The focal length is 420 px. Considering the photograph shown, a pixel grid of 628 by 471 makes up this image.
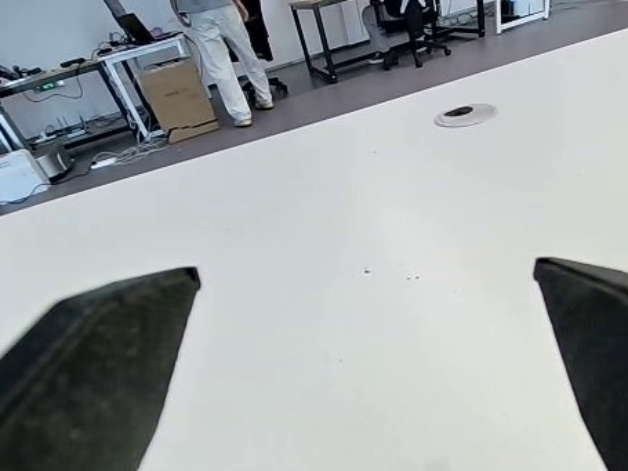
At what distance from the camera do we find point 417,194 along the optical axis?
0.311 metres

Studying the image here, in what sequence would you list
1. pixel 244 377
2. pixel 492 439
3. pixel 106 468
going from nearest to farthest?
pixel 106 468, pixel 492 439, pixel 244 377

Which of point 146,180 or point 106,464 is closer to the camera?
point 106,464

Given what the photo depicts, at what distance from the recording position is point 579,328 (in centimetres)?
7.6

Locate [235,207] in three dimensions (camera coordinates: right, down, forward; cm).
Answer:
(-6.9, -2.4, 37.8)

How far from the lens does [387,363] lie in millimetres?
184

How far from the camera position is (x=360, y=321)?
0.691 feet

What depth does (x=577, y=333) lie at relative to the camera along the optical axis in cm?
7.7

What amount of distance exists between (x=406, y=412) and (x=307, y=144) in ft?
1.175

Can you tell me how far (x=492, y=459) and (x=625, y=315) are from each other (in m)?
0.099

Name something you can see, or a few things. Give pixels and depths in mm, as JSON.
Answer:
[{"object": "small round disc", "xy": [465, 116], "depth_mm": 421}]

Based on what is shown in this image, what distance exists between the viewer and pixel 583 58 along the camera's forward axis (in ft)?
1.589

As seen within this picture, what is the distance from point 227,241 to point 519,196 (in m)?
0.213

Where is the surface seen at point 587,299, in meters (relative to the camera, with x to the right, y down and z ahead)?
(0.050, 0.012, 0.073)

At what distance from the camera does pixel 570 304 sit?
0.079 meters

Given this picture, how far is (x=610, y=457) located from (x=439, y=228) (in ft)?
0.671

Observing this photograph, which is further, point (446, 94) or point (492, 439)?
point (446, 94)

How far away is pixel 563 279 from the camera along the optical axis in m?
0.082
